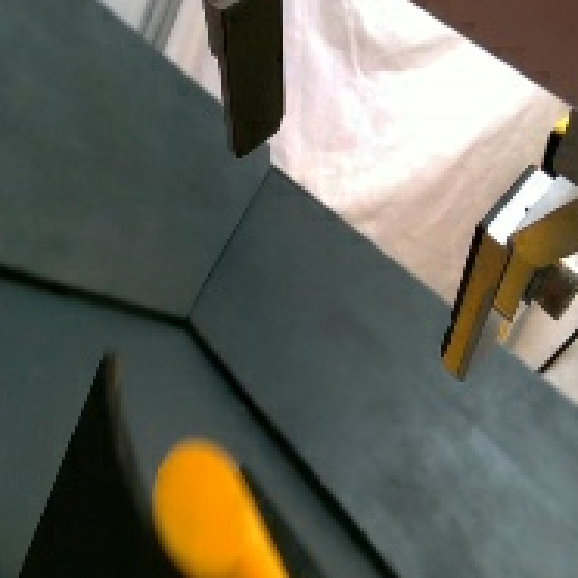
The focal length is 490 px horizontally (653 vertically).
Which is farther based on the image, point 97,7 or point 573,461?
point 97,7

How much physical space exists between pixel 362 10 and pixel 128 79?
0.391 metres

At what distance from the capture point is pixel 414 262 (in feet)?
1.910

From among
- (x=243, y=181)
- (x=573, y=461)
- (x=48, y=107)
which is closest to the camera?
(x=573, y=461)

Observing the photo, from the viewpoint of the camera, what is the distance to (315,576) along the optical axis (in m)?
0.218

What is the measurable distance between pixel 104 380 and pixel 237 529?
2.62 inches

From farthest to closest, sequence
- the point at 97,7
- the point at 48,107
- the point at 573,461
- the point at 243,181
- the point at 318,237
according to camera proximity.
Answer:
the point at 243,181, the point at 318,237, the point at 97,7, the point at 48,107, the point at 573,461

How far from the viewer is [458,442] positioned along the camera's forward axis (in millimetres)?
377

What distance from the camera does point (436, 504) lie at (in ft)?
1.141

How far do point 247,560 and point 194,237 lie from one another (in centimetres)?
39.1

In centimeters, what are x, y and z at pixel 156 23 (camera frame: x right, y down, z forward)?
(-24.5, -37.2, 94.1)

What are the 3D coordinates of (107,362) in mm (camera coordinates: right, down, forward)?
(-62, 19, 169)

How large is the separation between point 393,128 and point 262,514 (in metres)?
0.495

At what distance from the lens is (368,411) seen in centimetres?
40.0

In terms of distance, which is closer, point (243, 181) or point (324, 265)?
point (324, 265)

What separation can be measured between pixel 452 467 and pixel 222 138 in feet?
1.196

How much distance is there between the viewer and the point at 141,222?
44.9cm

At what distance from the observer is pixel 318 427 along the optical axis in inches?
15.51

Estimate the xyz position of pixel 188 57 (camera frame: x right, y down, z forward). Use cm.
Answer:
(-18.3, -31.6, 91.4)

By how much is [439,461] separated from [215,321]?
22.7 cm

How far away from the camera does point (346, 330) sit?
45.5cm

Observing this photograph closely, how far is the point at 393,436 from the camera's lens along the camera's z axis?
38.5 cm

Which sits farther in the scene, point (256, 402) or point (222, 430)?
point (256, 402)
